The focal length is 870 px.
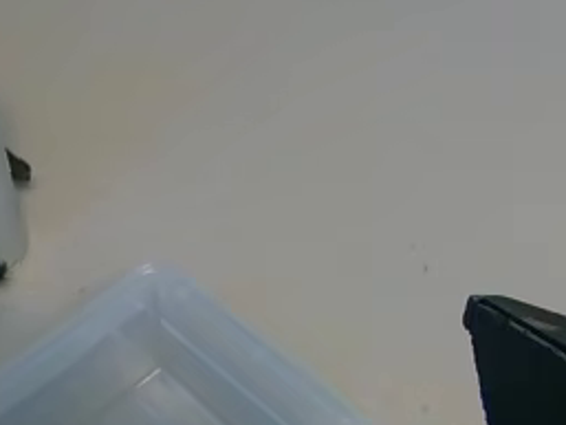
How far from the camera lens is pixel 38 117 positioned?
43.1 centimetres

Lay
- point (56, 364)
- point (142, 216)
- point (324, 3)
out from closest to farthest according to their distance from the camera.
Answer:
point (56, 364), point (142, 216), point (324, 3)

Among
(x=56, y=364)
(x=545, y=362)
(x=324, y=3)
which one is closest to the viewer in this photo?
(x=545, y=362)

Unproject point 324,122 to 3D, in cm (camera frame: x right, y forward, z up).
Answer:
(1.8, 43.4, 4.3)

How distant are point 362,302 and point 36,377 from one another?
0.134 meters

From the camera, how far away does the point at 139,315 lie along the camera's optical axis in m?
0.304

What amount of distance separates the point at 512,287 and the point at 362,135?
108 millimetres

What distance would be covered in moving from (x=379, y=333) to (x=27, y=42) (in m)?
0.269

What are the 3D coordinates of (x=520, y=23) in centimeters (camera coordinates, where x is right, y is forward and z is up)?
(12.4, 50.1, 10.1)

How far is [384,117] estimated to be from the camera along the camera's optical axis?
0.438 m

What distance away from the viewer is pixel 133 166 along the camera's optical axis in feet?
1.336

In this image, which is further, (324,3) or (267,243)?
(324,3)

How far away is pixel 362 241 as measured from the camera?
1.234ft

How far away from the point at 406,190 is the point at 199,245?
9.7 cm

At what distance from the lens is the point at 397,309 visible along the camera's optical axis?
1.146 feet

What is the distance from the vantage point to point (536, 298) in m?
0.357

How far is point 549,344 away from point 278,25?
0.408m

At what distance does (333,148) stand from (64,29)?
179 mm

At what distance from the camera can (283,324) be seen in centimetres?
34.1

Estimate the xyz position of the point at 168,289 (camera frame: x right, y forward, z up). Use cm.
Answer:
(-4.1, 30.6, -2.7)

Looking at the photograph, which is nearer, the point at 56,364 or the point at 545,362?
the point at 545,362

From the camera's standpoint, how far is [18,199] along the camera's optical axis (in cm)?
35.6

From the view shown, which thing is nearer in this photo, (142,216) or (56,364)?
(56,364)
